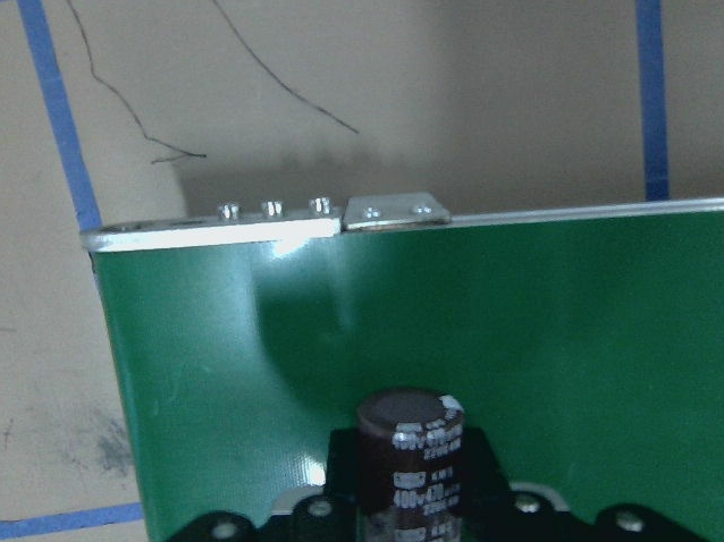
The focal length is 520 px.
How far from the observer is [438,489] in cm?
13.8

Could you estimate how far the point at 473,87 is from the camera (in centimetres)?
21.5

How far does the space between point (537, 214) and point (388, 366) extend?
0.066 meters

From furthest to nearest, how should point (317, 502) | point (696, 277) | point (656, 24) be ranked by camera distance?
point (656, 24)
point (696, 277)
point (317, 502)

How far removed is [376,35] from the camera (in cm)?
21.1

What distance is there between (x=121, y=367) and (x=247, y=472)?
0.176ft

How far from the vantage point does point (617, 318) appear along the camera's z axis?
16.5cm

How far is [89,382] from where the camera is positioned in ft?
0.815

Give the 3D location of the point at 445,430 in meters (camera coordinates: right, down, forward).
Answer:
(0.022, 0.042, 0.139)

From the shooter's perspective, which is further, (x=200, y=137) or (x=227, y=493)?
(x=200, y=137)

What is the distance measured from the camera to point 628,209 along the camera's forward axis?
160 mm

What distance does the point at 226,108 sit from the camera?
0.219 meters

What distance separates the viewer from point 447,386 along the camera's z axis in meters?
0.170

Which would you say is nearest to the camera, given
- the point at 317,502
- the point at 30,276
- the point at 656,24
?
the point at 317,502

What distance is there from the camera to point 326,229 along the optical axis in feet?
0.515

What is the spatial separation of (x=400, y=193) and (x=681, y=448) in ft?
0.456

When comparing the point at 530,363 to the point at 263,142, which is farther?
the point at 263,142

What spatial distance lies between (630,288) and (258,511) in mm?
143

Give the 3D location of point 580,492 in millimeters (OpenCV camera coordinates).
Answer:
(74, 75, 177)

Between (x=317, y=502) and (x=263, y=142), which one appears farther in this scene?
(x=263, y=142)

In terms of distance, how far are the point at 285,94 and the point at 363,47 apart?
3.7 cm

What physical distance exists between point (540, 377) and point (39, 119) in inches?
8.81

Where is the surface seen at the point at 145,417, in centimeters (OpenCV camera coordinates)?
(-7.0, 4.8, 17.1)
